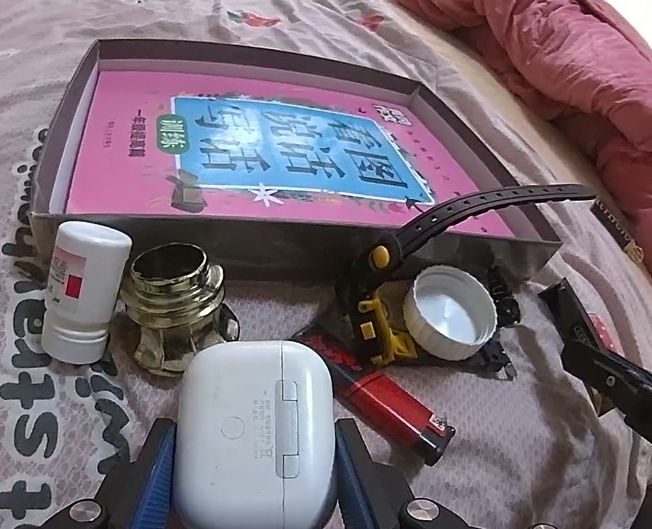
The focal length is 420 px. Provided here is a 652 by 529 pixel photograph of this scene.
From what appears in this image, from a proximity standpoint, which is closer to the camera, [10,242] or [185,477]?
[185,477]

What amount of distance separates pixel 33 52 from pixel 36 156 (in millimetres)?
176

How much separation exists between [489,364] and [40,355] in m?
0.214

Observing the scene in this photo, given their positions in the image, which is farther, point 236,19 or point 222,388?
point 236,19

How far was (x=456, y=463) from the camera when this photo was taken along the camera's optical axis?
0.171 m

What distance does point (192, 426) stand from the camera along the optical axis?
0.100 metres

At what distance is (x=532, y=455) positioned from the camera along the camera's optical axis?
0.601 feet

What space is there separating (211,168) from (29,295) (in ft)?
0.410

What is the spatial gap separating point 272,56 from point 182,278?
0.886 feet

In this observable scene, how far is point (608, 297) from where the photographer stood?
326mm

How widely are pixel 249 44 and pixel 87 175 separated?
0.937 ft

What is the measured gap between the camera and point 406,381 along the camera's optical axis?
19.3 cm

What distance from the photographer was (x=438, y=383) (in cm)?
19.9

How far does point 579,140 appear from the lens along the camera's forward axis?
27.86 inches

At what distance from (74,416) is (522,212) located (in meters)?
0.305

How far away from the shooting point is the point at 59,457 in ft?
0.359

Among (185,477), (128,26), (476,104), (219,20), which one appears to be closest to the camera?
(185,477)

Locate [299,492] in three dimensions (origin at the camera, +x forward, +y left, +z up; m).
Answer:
(0.094, 0.005, -0.056)

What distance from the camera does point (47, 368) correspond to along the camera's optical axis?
0.126 metres

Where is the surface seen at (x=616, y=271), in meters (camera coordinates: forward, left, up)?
(0.380, -0.319, 0.005)

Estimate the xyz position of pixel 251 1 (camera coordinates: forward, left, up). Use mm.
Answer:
(527, 90, 391)

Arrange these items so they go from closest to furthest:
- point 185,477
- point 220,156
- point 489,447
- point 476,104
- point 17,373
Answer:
point 185,477, point 17,373, point 489,447, point 220,156, point 476,104

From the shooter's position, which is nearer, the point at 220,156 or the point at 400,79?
the point at 220,156
